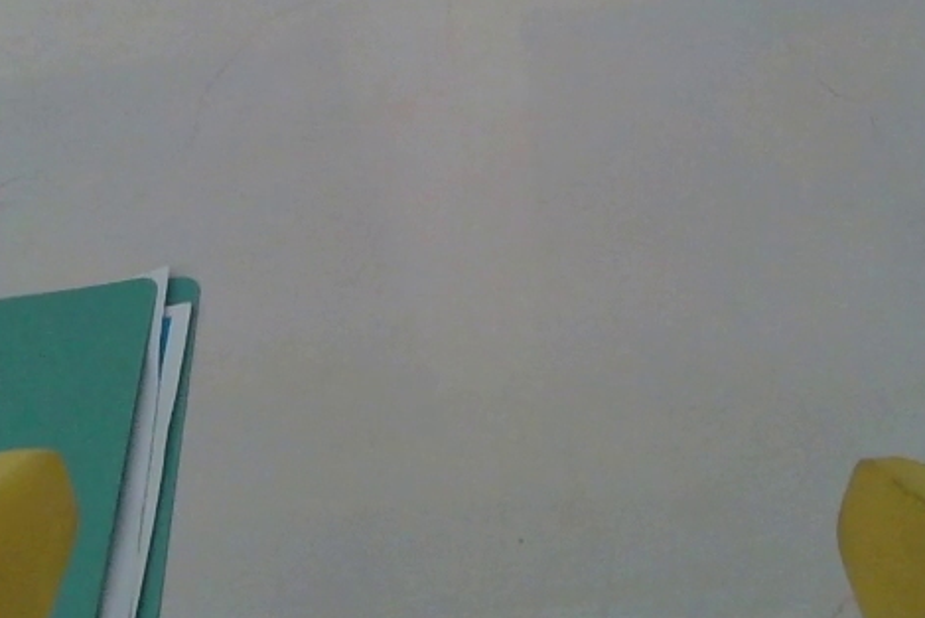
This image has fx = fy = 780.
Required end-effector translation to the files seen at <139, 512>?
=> left 7.2 centimeters, down 6.9 centimeters, forward 5.9 centimeters
